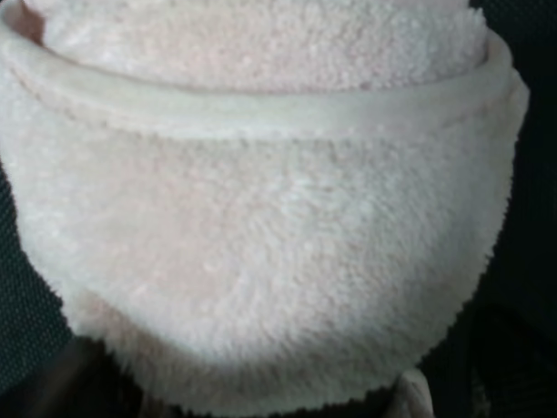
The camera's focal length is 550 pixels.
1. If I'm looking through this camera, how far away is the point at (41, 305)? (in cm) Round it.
16 cm
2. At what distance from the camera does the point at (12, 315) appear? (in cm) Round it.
16 cm
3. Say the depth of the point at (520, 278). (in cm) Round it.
15 cm
